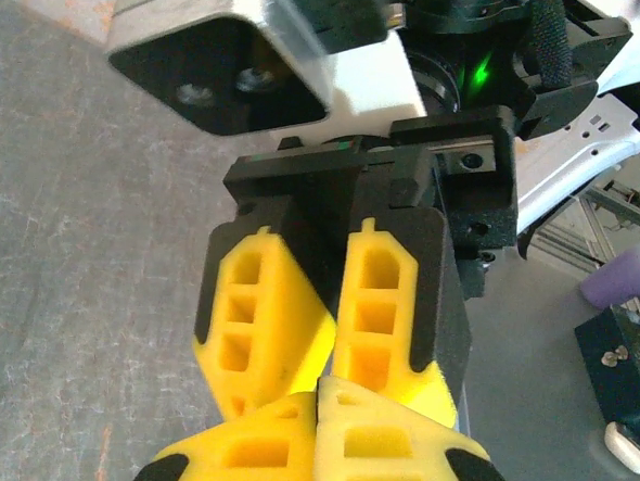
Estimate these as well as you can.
- distance between the spot at (586, 345) and the spot at (316, 439) (mm): 750
- distance between the spot at (128, 49) and the spot at (250, 190) (mm): 62
- distance between the spot at (312, 65) and the spot at (461, 220) (mm): 70
- closer to camera (the spot at (586, 345) vs the spot at (250, 190)): spot at (250, 190)
- camera proximity the spot at (349, 133) vs the spot at (312, 65): spot at (312, 65)
